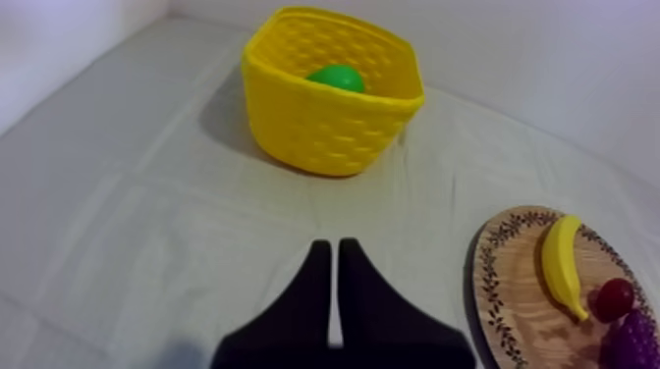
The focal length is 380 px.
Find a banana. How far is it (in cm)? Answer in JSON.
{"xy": [563, 264], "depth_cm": 36.0}
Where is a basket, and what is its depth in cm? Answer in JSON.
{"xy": [324, 129], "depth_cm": 36.9}
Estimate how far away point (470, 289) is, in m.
0.356
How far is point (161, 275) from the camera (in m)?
0.293
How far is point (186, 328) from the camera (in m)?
0.264
